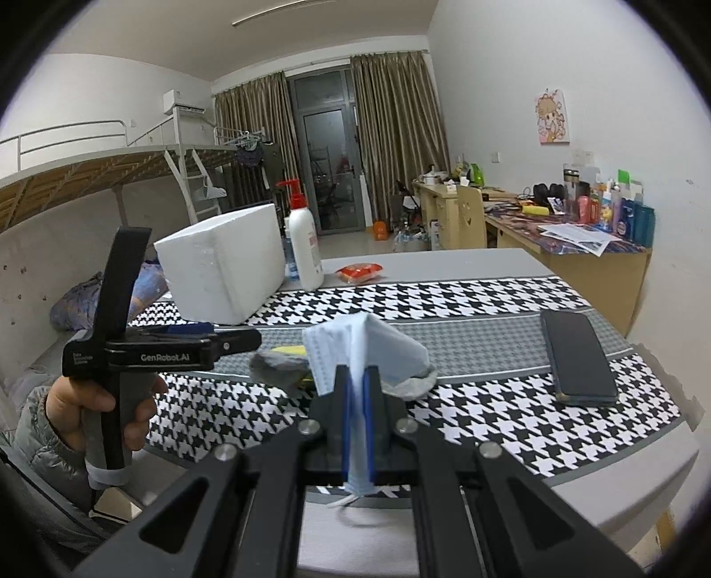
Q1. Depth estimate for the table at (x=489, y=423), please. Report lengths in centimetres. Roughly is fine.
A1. About 19 centimetres from the camera.

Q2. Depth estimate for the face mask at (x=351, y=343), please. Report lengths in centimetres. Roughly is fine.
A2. About 13 centimetres from the camera.

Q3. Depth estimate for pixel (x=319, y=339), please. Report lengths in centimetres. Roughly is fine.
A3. About 14 centimetres from the camera.

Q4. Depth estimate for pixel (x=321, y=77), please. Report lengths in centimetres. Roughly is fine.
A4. About 298 centimetres from the camera.

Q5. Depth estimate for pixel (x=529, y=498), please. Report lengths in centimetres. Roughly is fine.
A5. About 5 centimetres from the camera.

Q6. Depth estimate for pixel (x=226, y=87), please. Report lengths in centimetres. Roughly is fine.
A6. About 291 centimetres from the camera.

